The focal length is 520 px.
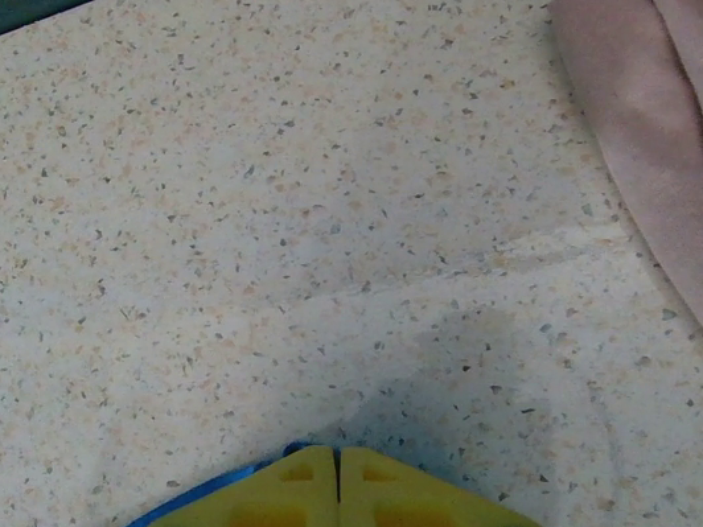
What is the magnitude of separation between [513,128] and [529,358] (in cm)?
6.9

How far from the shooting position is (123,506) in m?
0.167

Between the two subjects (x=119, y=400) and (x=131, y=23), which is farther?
(x=131, y=23)

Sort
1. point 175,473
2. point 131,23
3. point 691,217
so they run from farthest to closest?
point 131,23 → point 175,473 → point 691,217

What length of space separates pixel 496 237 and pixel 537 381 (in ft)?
0.142

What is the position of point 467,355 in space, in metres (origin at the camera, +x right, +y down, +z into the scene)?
(0.034, 0.027, 0.152)

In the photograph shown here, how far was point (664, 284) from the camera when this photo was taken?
145 mm

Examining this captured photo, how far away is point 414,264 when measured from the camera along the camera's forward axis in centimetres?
15.9

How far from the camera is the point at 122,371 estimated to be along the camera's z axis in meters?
0.174

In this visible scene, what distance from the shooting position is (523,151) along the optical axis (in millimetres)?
158

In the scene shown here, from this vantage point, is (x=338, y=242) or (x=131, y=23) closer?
(x=338, y=242)

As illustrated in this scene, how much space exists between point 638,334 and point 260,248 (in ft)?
0.377

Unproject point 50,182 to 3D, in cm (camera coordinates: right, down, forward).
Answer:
(-11.3, -3.0, 19.1)

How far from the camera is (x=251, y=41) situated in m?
0.182

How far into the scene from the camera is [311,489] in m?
0.073

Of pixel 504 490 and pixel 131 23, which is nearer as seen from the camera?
pixel 504 490

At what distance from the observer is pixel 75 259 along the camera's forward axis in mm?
184

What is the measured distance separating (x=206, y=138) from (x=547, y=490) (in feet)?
0.507

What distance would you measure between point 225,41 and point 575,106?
0.119m

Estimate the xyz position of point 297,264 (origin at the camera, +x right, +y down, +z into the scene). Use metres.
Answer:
(-0.017, 0.001, 0.167)

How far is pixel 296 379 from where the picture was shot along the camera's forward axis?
0.161 meters

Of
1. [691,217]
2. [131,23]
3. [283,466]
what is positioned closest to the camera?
[283,466]
